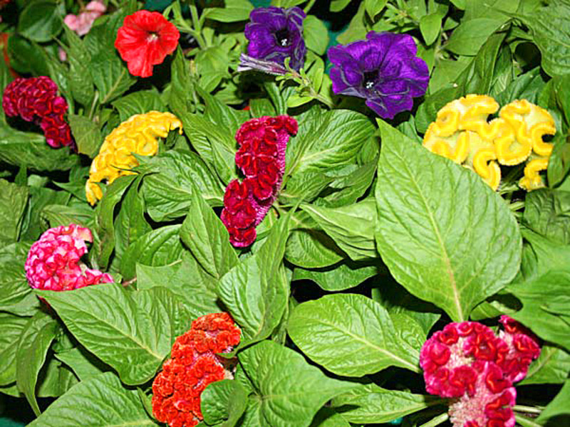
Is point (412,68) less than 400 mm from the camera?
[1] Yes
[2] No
[2]
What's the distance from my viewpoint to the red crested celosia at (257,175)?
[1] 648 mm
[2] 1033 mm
[1]
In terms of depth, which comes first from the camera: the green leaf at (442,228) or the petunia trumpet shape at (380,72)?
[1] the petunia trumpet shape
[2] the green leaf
[2]
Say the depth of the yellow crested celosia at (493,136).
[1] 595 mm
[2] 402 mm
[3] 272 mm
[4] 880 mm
[1]
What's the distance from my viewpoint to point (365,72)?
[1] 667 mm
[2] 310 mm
[1]
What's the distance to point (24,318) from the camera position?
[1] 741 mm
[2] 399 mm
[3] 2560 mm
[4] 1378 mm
[1]
